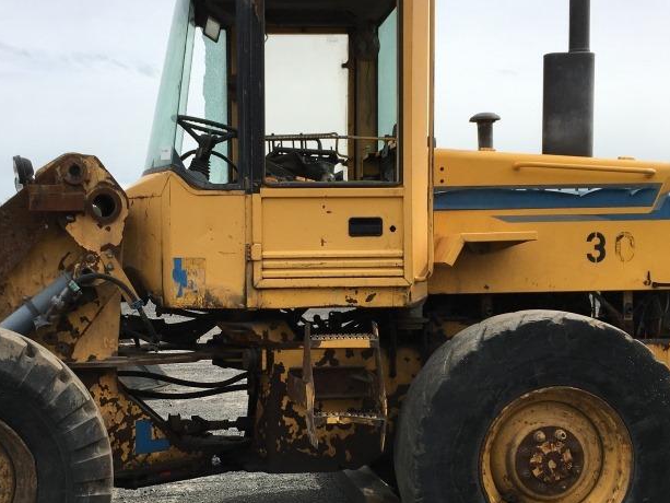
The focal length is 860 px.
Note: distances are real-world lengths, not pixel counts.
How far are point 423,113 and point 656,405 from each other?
1670mm

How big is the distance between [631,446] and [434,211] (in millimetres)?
1420

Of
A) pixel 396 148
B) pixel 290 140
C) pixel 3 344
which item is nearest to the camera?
pixel 3 344

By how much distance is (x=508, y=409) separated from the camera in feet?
12.7

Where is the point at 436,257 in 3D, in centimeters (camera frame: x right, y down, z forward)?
(48, 3, 415)

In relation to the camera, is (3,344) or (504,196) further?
(504,196)

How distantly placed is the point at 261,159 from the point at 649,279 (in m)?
2.15

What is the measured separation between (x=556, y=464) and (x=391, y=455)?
1156 mm

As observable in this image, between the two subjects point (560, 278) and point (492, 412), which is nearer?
point (492, 412)

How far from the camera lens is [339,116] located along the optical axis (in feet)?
16.8

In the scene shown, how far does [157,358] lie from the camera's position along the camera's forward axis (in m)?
4.07

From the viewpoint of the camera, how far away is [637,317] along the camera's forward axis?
189 inches

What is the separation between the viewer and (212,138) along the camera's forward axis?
421 cm

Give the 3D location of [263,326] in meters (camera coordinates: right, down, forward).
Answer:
(-0.34, 0.36, 4.12)

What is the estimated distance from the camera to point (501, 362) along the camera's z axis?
149 inches

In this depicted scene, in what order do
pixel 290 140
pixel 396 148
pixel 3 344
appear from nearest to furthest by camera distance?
pixel 3 344
pixel 396 148
pixel 290 140

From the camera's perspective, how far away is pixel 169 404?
8.38 m

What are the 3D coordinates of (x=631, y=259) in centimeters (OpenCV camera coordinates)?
(153, 5, 453)

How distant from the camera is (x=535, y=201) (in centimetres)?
442

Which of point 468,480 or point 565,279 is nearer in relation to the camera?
point 468,480

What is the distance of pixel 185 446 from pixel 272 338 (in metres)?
0.68

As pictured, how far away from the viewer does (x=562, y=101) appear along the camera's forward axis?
4961 millimetres

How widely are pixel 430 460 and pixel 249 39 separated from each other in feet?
6.57
